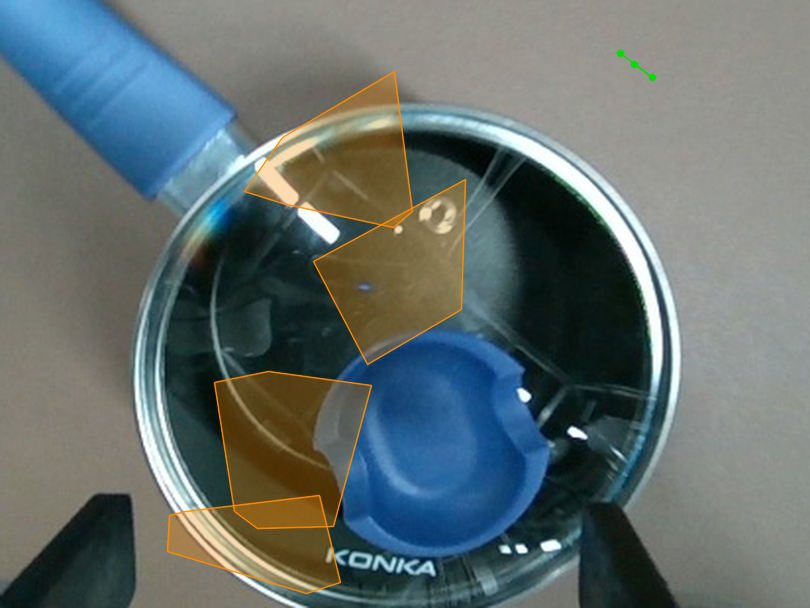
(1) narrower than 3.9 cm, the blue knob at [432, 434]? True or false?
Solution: false
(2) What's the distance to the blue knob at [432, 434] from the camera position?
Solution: 19.6 cm
